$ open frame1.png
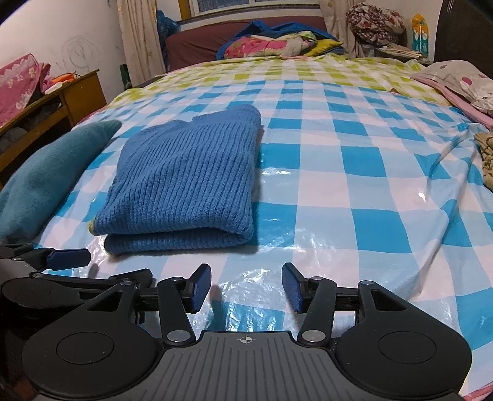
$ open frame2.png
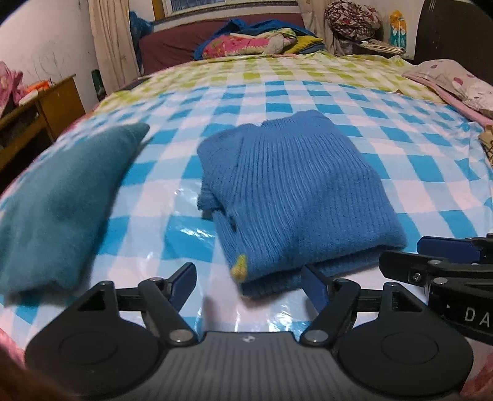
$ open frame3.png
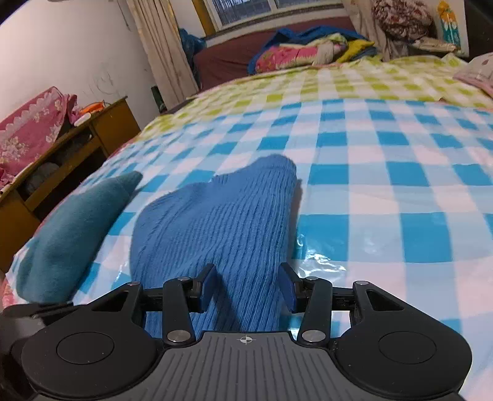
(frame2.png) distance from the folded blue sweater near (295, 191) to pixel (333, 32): 2.216 m
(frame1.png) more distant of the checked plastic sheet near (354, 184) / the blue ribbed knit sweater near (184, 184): the checked plastic sheet
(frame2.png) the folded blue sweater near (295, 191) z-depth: 0.191 m
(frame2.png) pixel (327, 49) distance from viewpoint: 1.578 m
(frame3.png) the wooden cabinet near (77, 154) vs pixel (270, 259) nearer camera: pixel (270, 259)
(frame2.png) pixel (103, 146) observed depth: 0.268 m
